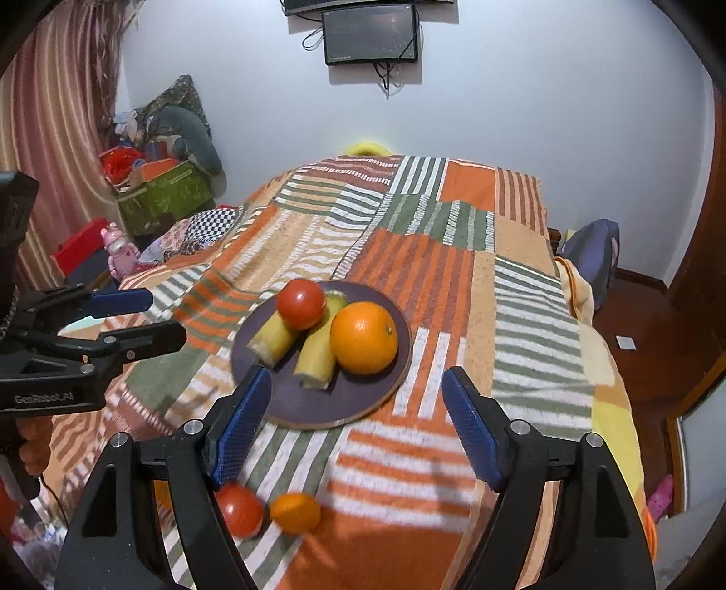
A vertical line sweeps across the photo from right to left. Which does it reach last, the loose tomato at (239,511) or the large orange at (364,338)? the loose tomato
Which way should the loose tomato at (239,511) be pushed to move it toward the middle of the photo, left or right? right
